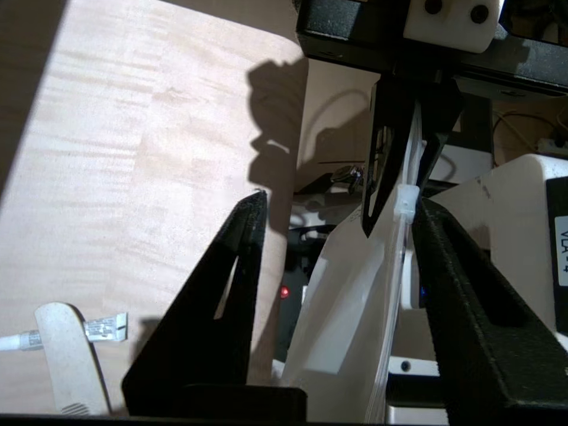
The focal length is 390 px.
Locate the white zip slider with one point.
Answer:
[406,200]

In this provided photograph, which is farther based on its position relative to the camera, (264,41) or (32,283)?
(264,41)

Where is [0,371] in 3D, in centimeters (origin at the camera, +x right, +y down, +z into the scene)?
(-17.6, 9.9, 24.9)

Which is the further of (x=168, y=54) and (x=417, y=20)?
(x=168, y=54)

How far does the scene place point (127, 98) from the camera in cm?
30.9

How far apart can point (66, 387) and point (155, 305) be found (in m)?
0.070

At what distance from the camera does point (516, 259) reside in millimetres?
233

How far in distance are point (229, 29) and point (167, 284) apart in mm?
223

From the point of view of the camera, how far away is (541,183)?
22.3 cm

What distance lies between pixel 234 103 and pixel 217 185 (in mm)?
73

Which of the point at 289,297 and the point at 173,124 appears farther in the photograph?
the point at 289,297

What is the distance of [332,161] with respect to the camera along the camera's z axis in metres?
1.161

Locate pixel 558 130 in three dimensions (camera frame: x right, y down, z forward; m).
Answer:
(1.016, -0.306, 1.359)

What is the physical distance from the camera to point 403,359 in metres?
0.399

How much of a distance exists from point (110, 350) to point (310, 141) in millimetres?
963

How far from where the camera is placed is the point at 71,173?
0.940ft

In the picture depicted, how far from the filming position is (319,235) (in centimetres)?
90.8

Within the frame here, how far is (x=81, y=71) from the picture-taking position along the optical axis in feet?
1.003
